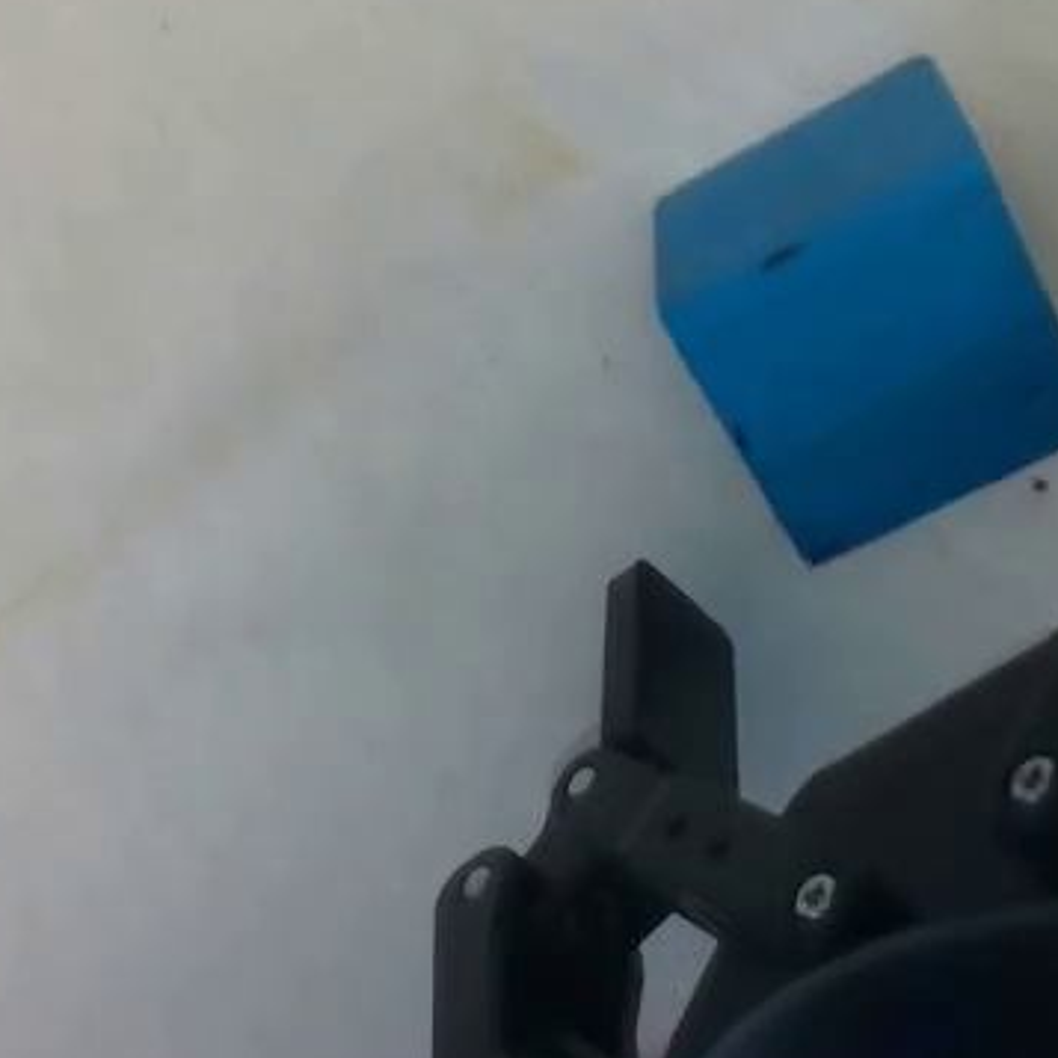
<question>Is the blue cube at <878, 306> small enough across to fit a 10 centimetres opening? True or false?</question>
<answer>true</answer>
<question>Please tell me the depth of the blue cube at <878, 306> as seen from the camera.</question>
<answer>The blue cube at <878, 306> appears at a camera distance of 24.2 centimetres.</answer>
